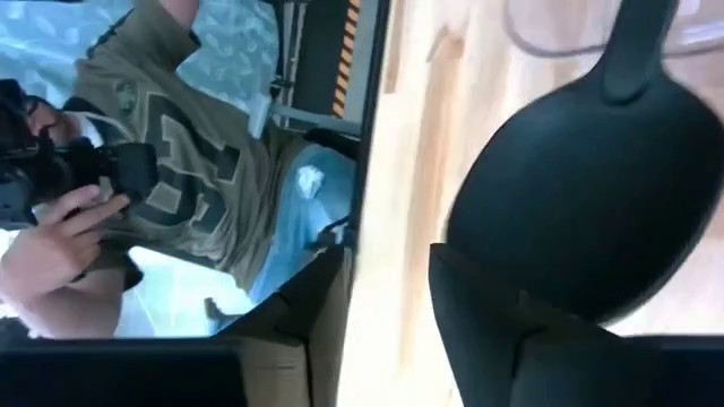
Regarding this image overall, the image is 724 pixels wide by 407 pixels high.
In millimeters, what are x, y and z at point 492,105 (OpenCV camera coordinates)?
(103, -75, 284)

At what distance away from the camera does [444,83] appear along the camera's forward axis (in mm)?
320

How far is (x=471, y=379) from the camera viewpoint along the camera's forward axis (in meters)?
0.077

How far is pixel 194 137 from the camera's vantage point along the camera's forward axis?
803mm

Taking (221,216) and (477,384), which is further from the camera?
(221,216)

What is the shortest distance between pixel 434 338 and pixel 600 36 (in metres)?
0.251

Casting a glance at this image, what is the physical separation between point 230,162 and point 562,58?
0.708 meters

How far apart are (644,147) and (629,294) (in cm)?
4.3

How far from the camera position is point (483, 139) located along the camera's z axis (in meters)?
0.289

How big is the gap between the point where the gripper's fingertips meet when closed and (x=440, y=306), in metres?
0.019

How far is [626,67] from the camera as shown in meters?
0.114

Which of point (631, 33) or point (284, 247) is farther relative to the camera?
point (284, 247)

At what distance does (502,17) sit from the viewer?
28.1 centimetres

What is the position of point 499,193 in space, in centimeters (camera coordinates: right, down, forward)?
(4.9, -0.3, 12.9)

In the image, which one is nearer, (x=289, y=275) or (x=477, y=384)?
(x=477, y=384)

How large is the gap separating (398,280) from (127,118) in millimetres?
744

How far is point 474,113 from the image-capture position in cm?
29.6

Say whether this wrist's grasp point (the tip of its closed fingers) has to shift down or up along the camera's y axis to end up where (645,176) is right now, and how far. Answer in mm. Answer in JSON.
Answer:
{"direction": "up", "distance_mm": 26}

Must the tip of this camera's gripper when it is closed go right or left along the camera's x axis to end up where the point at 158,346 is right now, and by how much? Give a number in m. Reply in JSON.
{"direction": "left", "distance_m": 0.030}

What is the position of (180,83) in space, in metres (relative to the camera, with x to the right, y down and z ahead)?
(-0.406, -0.272, 0.831)

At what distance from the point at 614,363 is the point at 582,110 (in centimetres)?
10.5

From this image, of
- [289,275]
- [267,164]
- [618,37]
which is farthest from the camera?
[267,164]

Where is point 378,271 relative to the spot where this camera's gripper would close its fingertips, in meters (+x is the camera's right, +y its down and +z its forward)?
(0.008, 0.050, 0.257)

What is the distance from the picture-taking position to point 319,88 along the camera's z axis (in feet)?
5.991

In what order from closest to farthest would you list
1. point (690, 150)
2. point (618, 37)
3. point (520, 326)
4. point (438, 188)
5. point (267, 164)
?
1. point (520, 326)
2. point (690, 150)
3. point (618, 37)
4. point (438, 188)
5. point (267, 164)

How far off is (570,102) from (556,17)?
17.0 centimetres

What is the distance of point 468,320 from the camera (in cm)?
7.7
